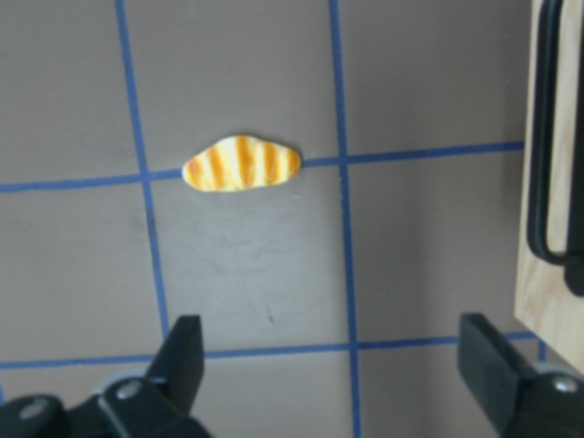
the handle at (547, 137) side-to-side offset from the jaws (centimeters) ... right: 14
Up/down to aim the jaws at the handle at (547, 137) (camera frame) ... up
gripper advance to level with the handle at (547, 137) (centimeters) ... 12
